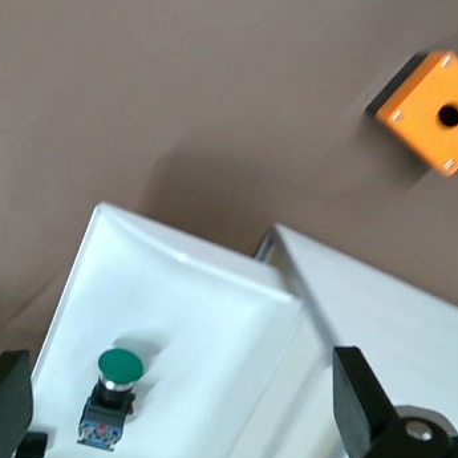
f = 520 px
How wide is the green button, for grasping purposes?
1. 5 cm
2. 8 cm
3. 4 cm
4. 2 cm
3

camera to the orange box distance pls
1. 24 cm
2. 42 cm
2

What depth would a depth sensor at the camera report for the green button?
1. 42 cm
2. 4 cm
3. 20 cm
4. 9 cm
1

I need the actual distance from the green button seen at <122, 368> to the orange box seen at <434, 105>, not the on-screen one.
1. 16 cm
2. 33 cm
2

